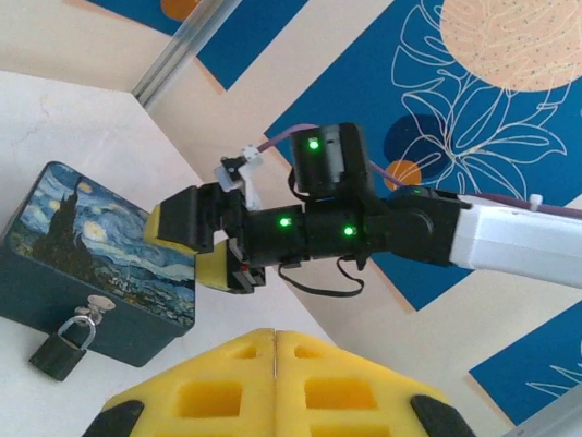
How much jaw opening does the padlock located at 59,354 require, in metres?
I'd say 0.031 metres.

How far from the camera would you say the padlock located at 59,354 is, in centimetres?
34.1 centimetres.

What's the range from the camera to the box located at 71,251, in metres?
Roughly 0.348 metres from the viewpoint.

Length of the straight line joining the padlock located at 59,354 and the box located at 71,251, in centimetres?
roughly 8.3 centimetres

